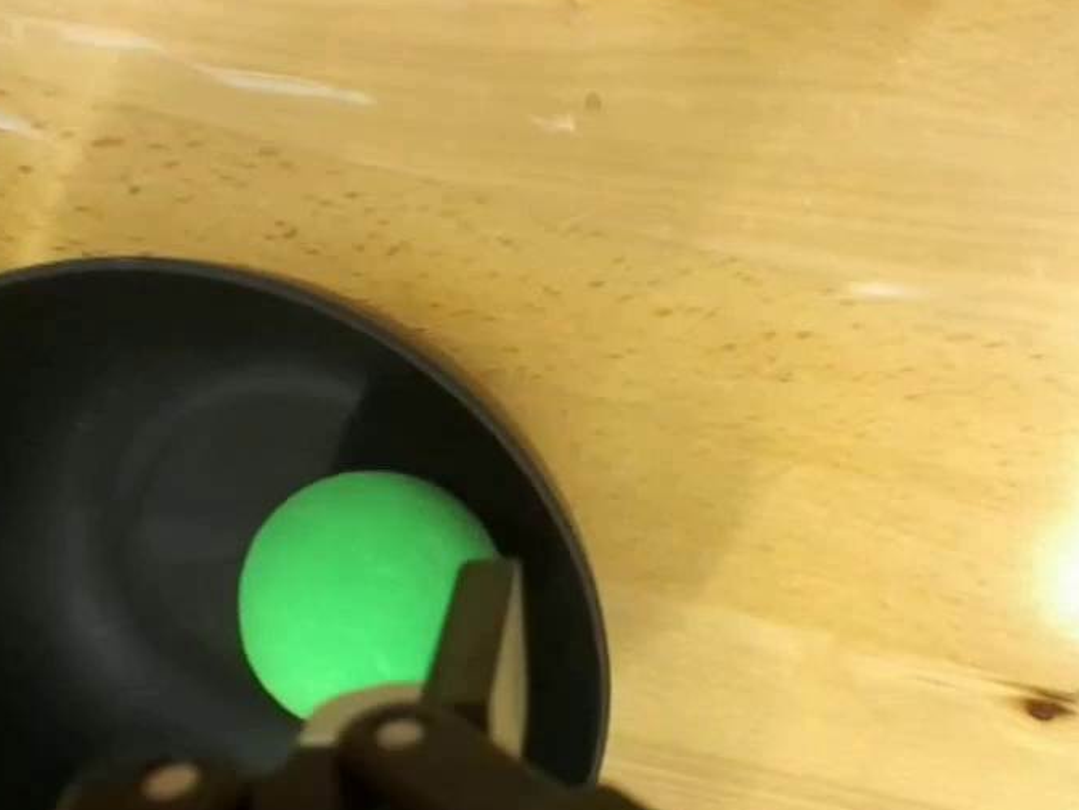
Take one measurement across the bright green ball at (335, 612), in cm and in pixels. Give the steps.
Actual span ≈ 6.0 cm
Opposite edges: (281, 704), (416, 477)
Apparent span = √((416 − 281)² + (704 − 477)²) = 264 px
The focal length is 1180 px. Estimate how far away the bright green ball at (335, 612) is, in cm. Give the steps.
Distance from the camera = focal length × actual span ÷ apparent span = 1180 × 6.0 ÷ 264 = 26.8 cm
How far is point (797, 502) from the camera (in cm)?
30.1
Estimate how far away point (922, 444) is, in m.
0.293
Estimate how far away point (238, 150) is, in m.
0.277
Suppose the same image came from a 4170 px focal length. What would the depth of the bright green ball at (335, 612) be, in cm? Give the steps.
Distance from the camera = focal length × actual span ÷ apparent span = 4170 × 6.0 ÷ 264 = 94.8 cm
